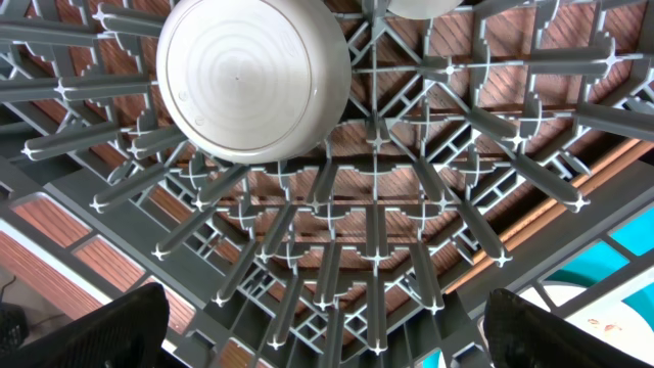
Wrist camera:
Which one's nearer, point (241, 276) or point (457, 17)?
point (457, 17)

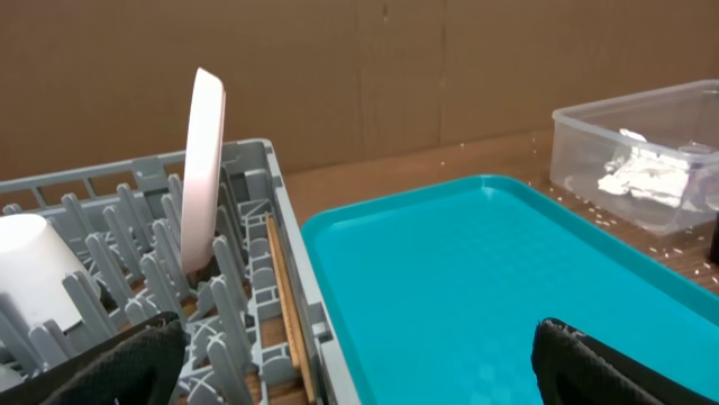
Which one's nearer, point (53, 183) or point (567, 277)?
point (567, 277)

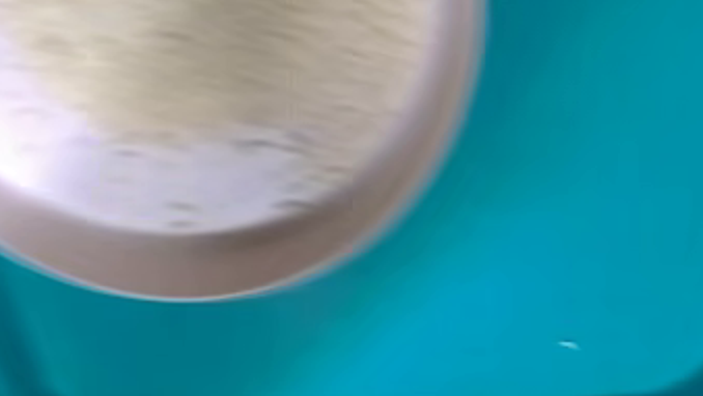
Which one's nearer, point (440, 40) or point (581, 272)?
point (440, 40)

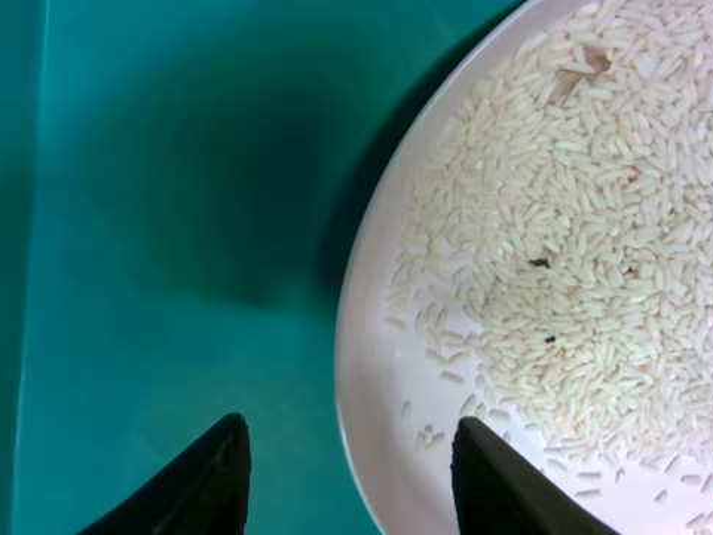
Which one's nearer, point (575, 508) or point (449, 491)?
point (575, 508)

